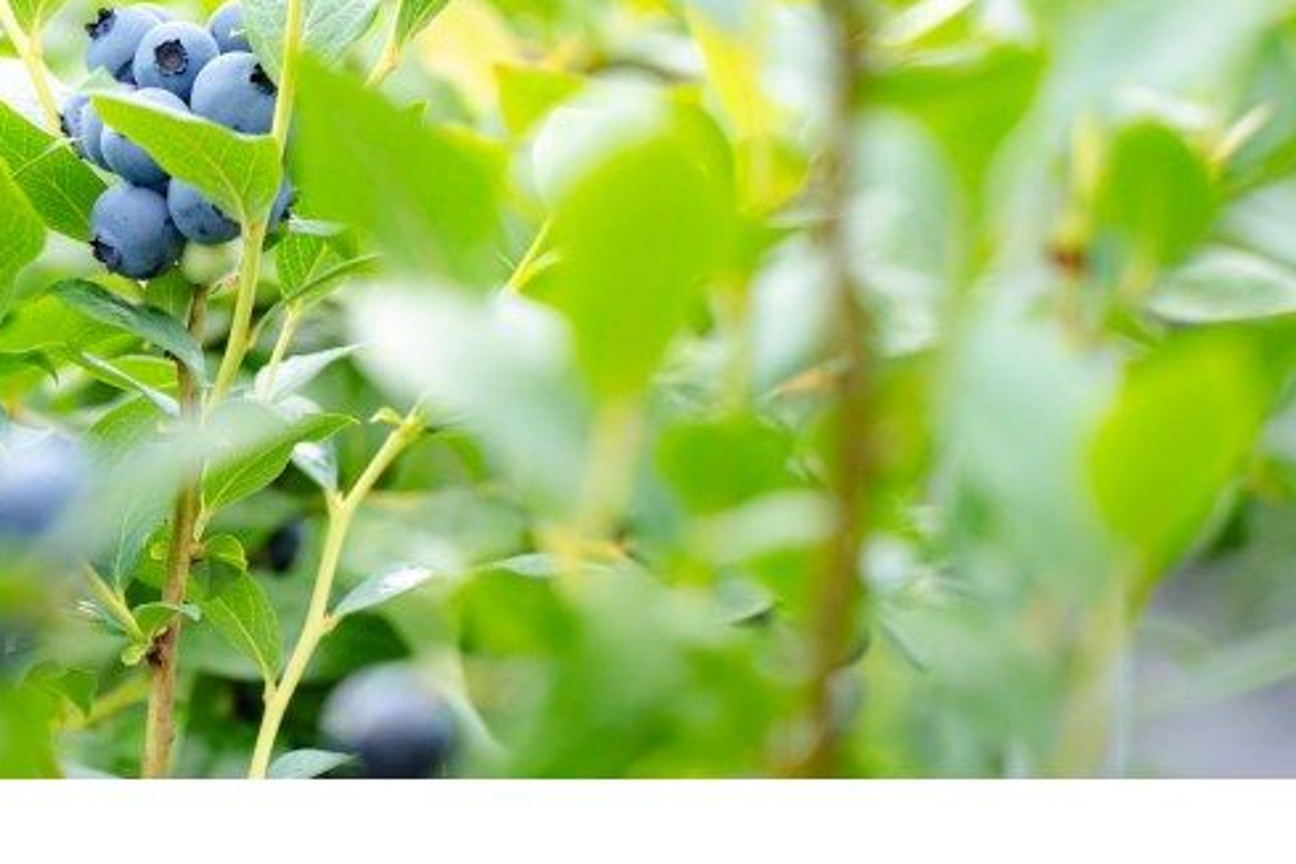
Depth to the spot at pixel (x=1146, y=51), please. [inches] 18.6
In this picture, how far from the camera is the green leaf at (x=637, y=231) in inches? 18.2
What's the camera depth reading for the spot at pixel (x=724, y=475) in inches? 19.9
